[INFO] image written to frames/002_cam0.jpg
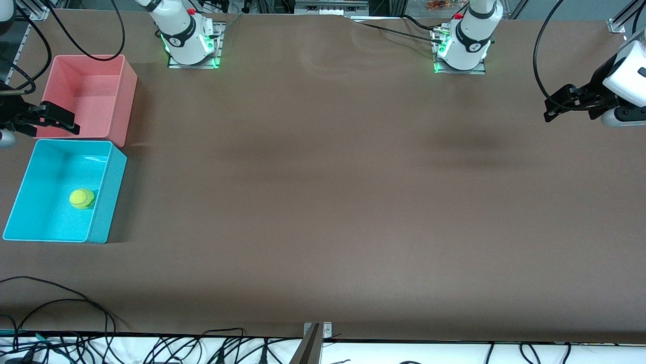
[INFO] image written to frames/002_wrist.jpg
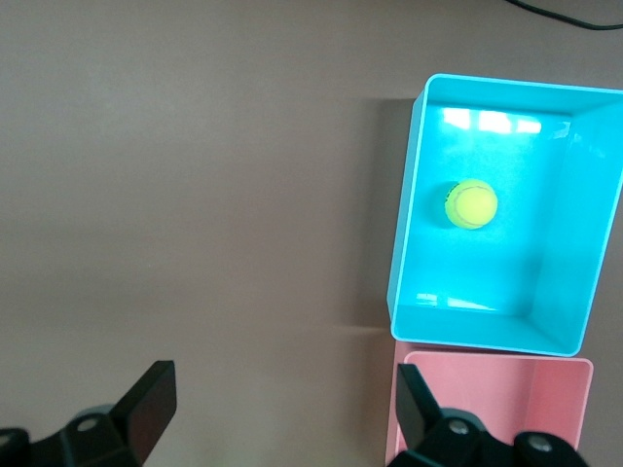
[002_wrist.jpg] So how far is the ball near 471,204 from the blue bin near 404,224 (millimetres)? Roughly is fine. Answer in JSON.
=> {"estimate_mm": 91}
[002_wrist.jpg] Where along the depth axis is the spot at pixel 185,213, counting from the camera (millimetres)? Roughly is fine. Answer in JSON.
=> {"estimate_mm": 547}
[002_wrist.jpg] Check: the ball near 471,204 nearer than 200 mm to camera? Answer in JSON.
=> {"estimate": false}
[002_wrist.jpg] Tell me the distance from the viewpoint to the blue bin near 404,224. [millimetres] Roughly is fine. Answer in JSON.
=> {"estimate_mm": 476}
